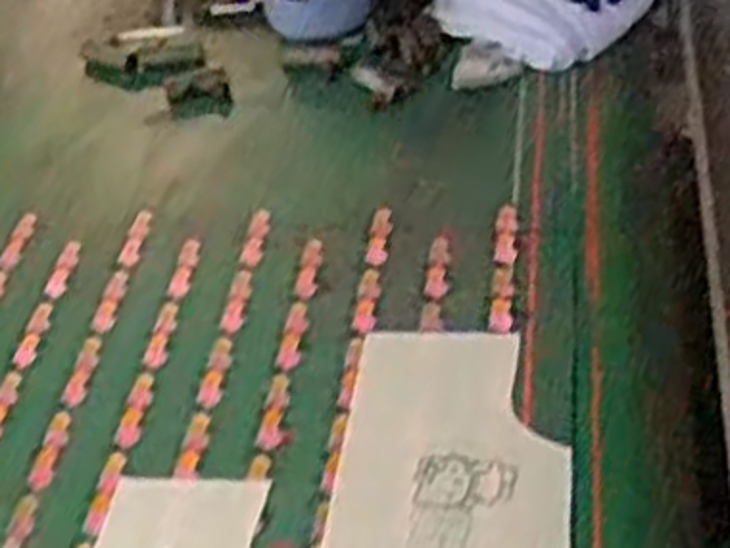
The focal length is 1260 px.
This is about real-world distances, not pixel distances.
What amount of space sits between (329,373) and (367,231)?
0.162m

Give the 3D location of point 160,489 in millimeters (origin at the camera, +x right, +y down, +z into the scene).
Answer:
(-134, 141, 824)

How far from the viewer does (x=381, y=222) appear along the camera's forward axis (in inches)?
39.52

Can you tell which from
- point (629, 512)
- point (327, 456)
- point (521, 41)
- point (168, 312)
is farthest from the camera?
point (521, 41)

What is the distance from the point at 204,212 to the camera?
1021mm

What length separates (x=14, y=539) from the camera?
2.655 feet

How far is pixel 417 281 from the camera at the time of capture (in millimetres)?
943

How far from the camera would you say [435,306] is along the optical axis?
0.916 m

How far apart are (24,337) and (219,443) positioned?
0.197 meters

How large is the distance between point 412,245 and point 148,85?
13.09 inches

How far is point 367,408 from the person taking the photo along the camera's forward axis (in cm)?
85.3

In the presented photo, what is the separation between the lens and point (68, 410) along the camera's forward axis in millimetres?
891

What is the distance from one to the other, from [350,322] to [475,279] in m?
0.098

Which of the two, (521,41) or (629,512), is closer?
(629,512)

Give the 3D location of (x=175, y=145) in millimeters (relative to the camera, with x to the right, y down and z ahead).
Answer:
(-166, -113, 1127)

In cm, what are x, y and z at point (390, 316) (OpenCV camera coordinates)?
(1.9, 3.1, 91.9)

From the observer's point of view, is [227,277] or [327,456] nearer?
[327,456]

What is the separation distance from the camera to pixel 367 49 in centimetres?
116.7

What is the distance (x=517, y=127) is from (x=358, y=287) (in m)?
0.235

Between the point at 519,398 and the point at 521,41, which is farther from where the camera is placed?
the point at 521,41

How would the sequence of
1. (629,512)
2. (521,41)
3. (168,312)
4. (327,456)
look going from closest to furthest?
(629,512)
(327,456)
(168,312)
(521,41)

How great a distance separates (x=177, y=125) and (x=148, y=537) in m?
0.468

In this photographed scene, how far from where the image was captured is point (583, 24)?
1130 mm
